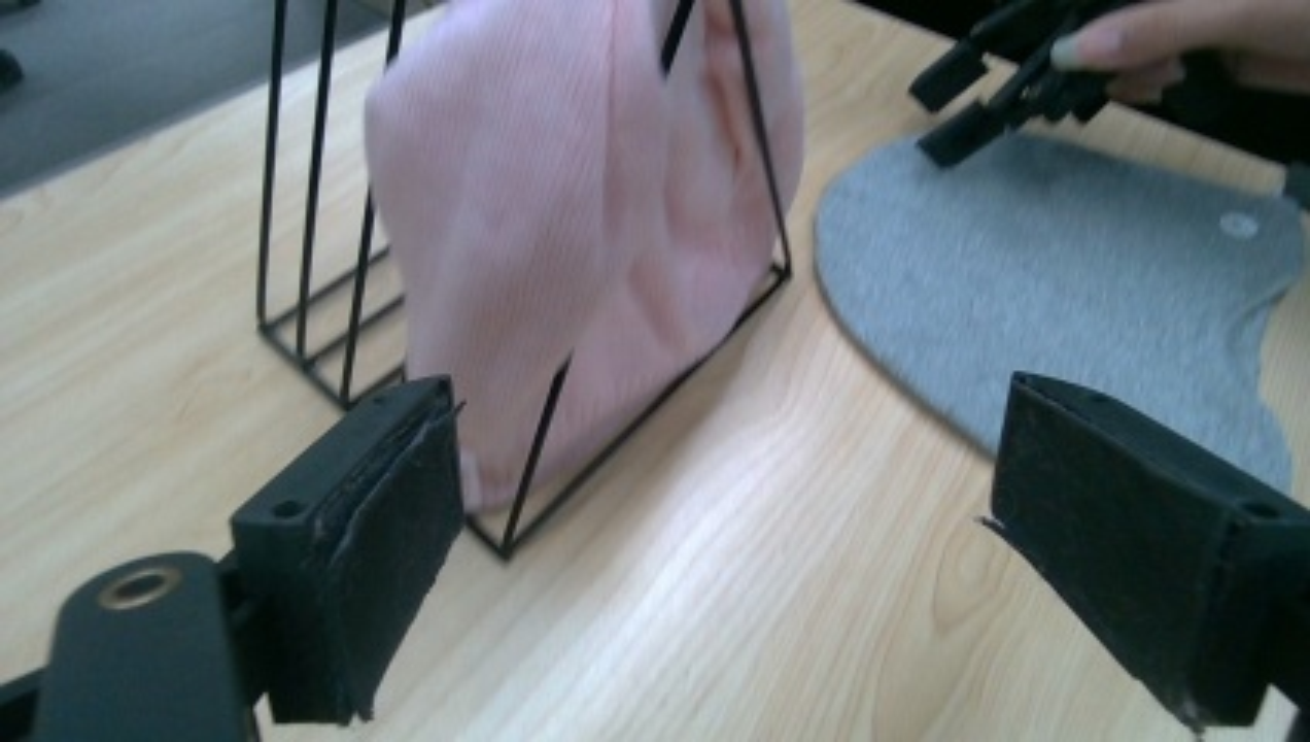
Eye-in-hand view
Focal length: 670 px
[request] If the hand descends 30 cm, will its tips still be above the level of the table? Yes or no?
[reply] No.
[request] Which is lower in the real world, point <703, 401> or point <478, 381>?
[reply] Point <703, 401>.
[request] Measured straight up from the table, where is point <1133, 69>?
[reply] 7.7 cm.
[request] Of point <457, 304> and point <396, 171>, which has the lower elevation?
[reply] Point <457, 304>.
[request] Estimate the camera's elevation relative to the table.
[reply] 24.0 cm.
